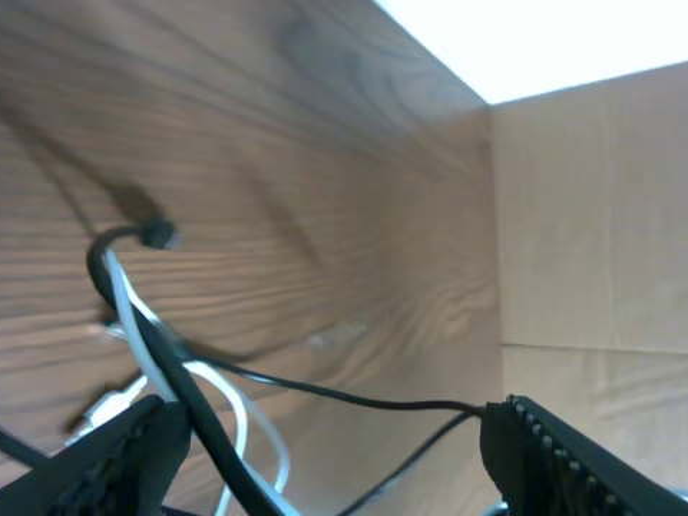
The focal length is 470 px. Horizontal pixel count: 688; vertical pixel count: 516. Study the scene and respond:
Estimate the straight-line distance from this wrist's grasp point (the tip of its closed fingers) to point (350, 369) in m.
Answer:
0.296

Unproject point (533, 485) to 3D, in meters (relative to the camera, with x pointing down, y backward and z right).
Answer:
(0.040, -0.082, 0.033)

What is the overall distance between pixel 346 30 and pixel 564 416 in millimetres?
674

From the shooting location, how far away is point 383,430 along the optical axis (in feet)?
1.412

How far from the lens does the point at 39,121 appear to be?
0.620 feet

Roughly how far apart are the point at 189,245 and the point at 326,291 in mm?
134

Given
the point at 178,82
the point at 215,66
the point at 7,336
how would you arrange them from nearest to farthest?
the point at 7,336, the point at 178,82, the point at 215,66

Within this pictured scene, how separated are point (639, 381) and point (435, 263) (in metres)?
0.404

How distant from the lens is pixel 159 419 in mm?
91

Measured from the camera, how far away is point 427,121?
557 millimetres

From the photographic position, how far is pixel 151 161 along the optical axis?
0.767 ft

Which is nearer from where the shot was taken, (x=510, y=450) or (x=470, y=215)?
(x=510, y=450)

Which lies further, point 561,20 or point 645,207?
point 645,207

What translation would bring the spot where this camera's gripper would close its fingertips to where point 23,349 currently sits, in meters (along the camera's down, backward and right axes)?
(0.002, -0.086, -0.124)

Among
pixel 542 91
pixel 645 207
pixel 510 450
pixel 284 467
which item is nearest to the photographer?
pixel 510 450

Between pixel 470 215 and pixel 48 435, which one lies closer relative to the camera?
pixel 48 435

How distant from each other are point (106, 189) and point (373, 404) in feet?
0.962

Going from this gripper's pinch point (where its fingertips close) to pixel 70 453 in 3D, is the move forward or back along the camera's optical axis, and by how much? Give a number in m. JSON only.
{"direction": "back", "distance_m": 0.028}

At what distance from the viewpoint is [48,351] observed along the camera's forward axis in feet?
0.618

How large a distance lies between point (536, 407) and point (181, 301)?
7.90 inches

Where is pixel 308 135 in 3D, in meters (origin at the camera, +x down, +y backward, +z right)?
(-0.092, -0.350, -0.027)

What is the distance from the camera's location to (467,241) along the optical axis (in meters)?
0.668

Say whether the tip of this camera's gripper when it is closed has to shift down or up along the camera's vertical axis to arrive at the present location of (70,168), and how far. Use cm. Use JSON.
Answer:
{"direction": "up", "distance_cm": 7.3}

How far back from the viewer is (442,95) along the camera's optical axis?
0.605 meters

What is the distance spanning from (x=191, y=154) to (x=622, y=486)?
245 millimetres

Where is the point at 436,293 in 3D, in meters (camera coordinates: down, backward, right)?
(0.042, -0.557, 0.110)

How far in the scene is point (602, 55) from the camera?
2.057 ft
